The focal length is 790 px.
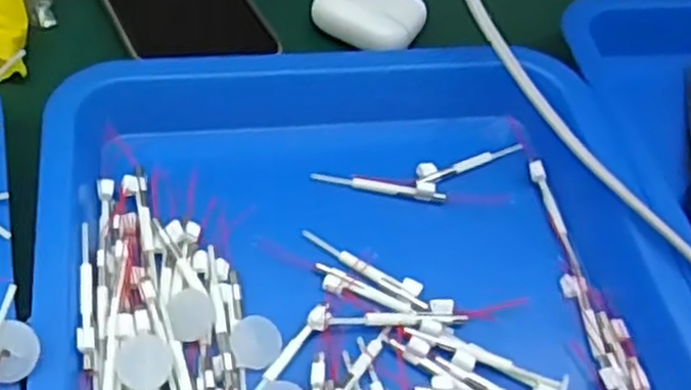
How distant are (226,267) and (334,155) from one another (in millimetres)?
85

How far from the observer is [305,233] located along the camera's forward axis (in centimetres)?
35.8

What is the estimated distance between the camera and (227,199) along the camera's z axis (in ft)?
1.18

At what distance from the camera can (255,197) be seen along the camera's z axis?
364 millimetres

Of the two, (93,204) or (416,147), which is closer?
(93,204)

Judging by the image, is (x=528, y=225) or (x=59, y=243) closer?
(x=59, y=243)

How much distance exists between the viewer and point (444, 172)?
389mm

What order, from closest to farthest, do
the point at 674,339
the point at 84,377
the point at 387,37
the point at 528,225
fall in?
the point at 84,377
the point at 674,339
the point at 528,225
the point at 387,37

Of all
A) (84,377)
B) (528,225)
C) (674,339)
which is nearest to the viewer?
(84,377)

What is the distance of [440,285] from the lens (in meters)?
0.35

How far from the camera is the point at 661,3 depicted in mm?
442

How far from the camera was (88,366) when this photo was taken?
0.29m

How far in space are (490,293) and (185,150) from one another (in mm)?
153

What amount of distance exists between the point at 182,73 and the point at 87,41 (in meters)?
0.08

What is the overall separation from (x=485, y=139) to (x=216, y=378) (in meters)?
0.19

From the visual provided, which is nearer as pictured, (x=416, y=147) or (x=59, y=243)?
(x=59, y=243)

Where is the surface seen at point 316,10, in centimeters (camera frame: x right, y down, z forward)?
(-1.7, -10.2, 43.6)

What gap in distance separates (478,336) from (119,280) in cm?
15.4

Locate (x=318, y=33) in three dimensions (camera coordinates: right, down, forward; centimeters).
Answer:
(-1.6, -9.1, 44.2)

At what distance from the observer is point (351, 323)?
0.33 m

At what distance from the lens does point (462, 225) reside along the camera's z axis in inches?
14.61

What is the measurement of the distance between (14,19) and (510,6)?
18.35 inches

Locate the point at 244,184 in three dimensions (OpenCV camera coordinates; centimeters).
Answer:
(-4.8, -0.5, 36.6)
